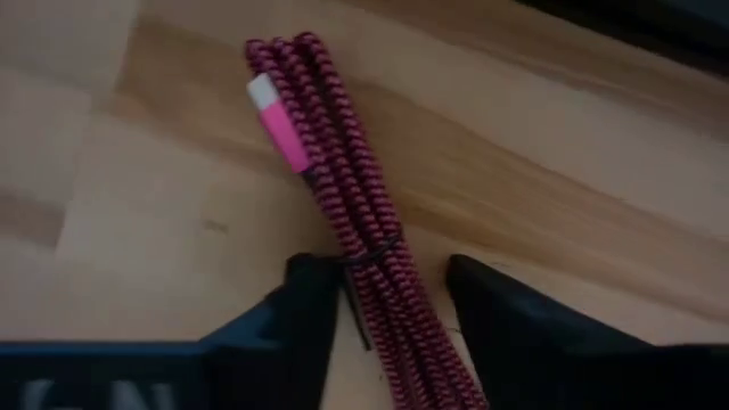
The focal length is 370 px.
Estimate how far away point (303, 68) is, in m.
0.08
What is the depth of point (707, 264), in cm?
10.1
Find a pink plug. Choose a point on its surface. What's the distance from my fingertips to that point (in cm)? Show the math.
Where the fingertips would meet: pixel (401, 273), depth ≈ 11.0 cm
Pink plug: pixel (277, 123), depth ≈ 8.4 cm
Ahead = object depth - fingertip depth = 8.4 - 11.0 = -2.6 cm
Right of the fingertips ≈ -3.0 cm
Down from the fingertips ≈ -3.8 cm
Total distance = √(ahead² + right² + down²) = √((-2.6)² + (-3.0)² + (-3.8)²) = 5.5 cm
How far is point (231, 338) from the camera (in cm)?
5.9
